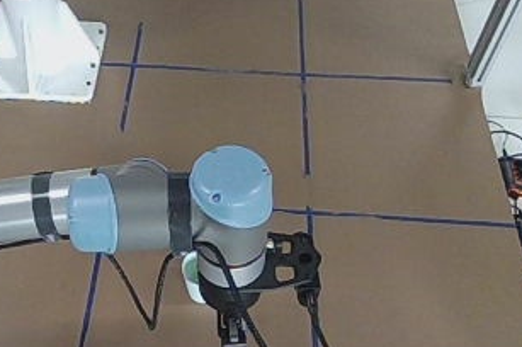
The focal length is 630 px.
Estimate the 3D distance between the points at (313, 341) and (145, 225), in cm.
59.2
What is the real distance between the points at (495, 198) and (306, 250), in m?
0.738
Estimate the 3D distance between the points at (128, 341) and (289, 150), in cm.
53.9
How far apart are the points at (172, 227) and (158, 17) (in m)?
1.122
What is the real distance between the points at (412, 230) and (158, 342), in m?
0.536
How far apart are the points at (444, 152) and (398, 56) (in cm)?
30.6
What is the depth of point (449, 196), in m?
1.261
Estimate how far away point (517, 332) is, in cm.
109.0
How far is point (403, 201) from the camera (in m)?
1.257
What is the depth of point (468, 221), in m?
1.223
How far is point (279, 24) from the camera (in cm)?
157.1
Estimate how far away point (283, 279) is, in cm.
68.1
